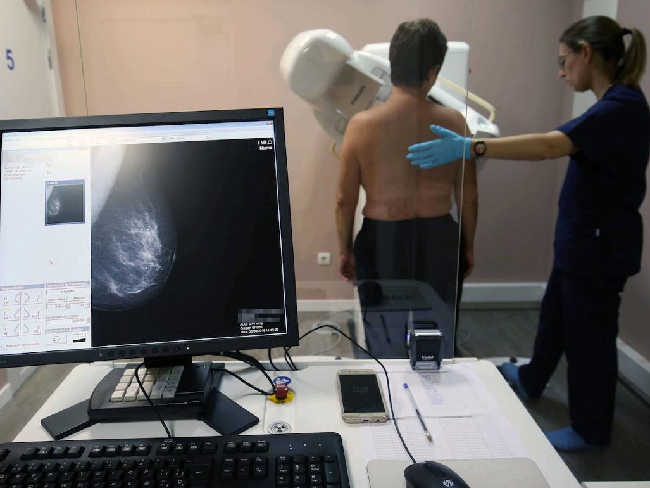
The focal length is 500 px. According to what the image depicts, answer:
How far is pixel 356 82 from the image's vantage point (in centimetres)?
151

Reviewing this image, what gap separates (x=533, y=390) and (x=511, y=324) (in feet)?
2.62

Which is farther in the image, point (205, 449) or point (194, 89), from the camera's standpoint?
point (194, 89)

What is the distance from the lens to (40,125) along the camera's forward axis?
29.2 inches

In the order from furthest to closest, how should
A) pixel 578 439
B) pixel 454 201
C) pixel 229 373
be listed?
pixel 578 439, pixel 454 201, pixel 229 373

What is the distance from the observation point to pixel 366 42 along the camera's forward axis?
4.95 feet

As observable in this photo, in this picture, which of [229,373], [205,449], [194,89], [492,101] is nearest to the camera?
[205,449]

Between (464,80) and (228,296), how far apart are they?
1356 millimetres

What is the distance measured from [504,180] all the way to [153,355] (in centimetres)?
273

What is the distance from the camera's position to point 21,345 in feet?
2.37

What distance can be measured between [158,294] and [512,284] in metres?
2.84

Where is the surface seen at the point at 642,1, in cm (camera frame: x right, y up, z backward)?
(145, 111, -236)

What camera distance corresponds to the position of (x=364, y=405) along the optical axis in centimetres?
81

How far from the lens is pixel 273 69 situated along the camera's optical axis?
140cm

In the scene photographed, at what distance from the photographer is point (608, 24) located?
5.64ft

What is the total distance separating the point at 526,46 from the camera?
9.29 feet

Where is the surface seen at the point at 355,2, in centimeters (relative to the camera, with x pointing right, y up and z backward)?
(9, 70, -145)

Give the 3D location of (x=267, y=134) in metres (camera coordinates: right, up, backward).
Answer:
(-0.09, 0.17, -0.78)

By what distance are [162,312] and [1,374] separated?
1.73 metres

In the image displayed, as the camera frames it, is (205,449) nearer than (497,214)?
Yes

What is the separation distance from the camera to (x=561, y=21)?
284 cm

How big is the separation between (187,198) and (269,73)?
75 centimetres

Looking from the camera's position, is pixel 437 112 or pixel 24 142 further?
pixel 437 112
